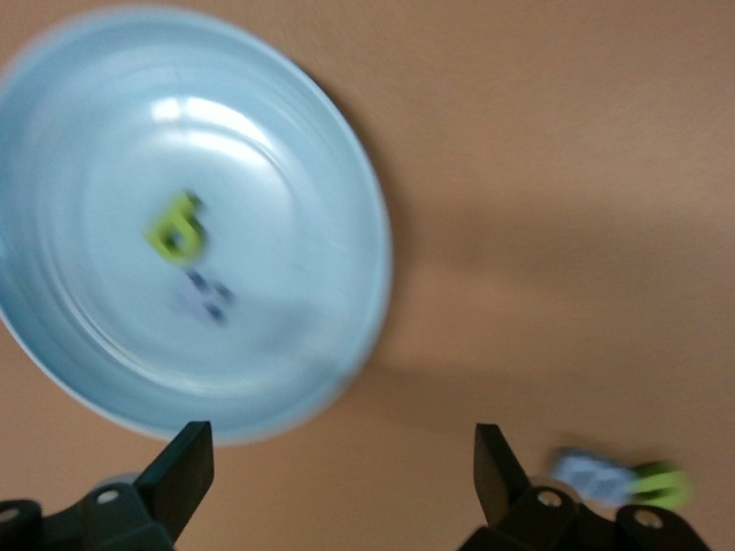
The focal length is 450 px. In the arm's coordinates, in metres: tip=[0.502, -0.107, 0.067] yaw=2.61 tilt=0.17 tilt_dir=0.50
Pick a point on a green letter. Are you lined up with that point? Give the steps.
Green letter: pixel (176, 226)
Spot straight below the gripper: (363, 364)
Error right in the picture ≈ -0.086 m
Error up in the picture ≈ 0.077 m
Picture right, in the arm's axes = (cos(yaw), sin(yaw)) = (cos(2.61), sin(2.61)) = (-0.862, 0.507)
Picture up, in the arm's axes = (-sin(yaw), cos(yaw)) = (-0.507, -0.862)
Move = error right × picture right + error up × picture up = -0.086 × (-0.862, 0.507) + 0.077 × (-0.507, -0.862) = (0.035, -0.110) m
New position = tip + move = (0.502, -0.107) + (0.035, -0.110) = (0.537, -0.217) m
Distance to move = √(0.035² + (-0.110)²) = 0.115 m
Lined up (within 0.02 m)? 0.115 ≥ 0.02, so no
